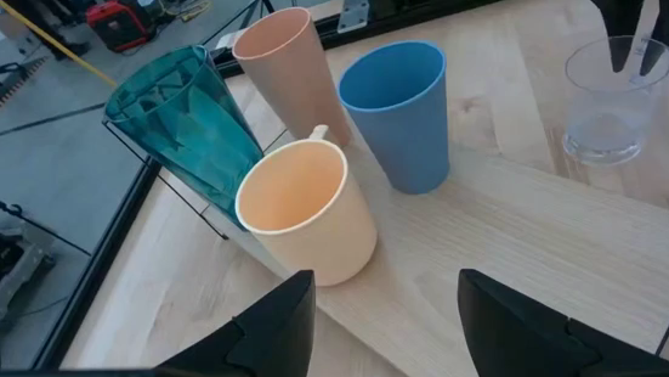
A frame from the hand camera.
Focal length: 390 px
[request] Across, is the blue cup at pixel column 391, row 84 bigger than 36 millimetres?
[reply] Yep
[request] How far is the blue cup at pixel column 391, row 84 from me, looking through this camera?
[reply] The scene depth at the blue cup at pixel column 391, row 84 is 321 millimetres.
[request] How far is the blue cup at pixel column 391, row 84 from the orange cup at pixel column 278, row 76?
[reply] From the blue cup at pixel column 391, row 84 to the orange cup at pixel column 278, row 76 it is 96 millimetres.
[request] Can you estimate how long the blue cup at pixel column 391, row 84 is?
[reply] The longest visible dimension of the blue cup at pixel column 391, row 84 is 115 millimetres.
